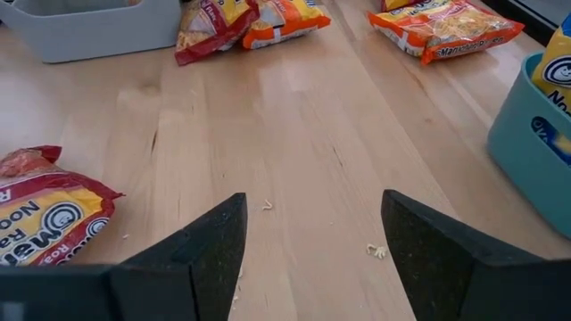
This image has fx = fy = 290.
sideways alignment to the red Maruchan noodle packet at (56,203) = 17.1cm to the left
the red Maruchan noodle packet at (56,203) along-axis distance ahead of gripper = 8.1cm
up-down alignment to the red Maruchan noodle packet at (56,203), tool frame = 4.2cm down
